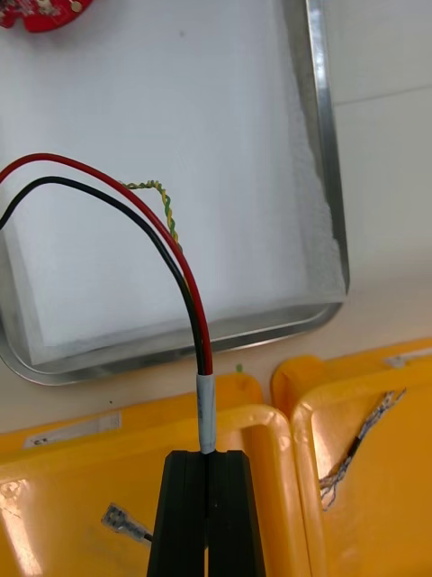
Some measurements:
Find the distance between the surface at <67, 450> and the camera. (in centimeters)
22.7

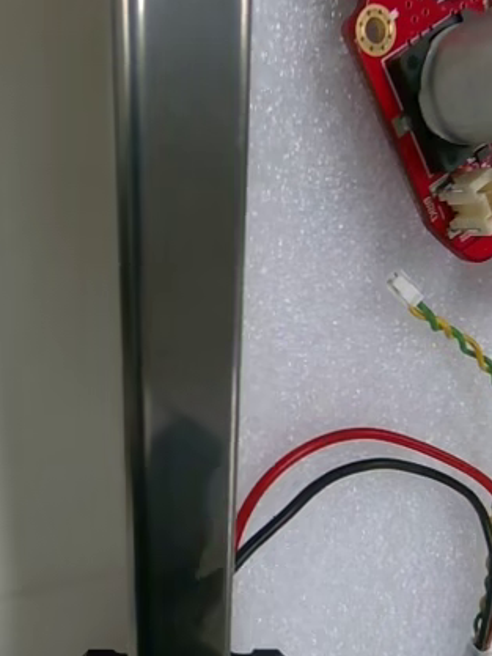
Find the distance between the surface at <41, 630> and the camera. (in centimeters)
12.1

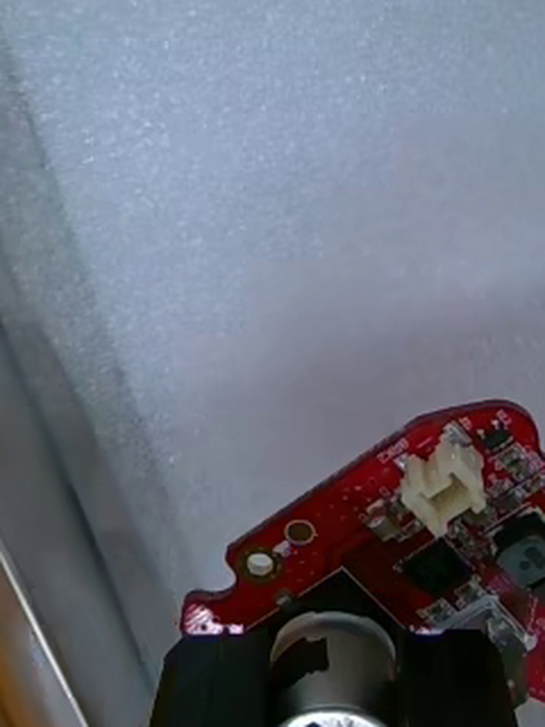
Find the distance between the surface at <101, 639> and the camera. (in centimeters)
17.6

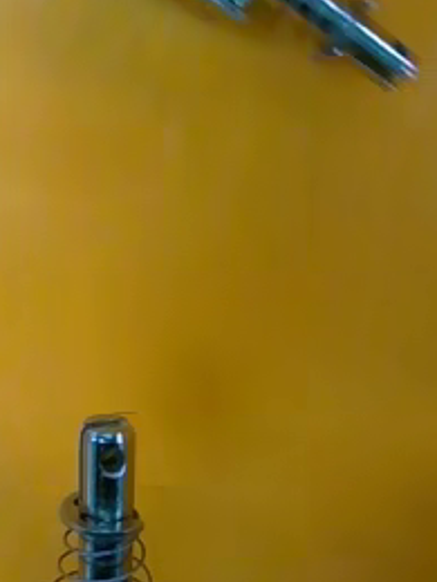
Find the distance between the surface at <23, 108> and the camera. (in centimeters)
11.2

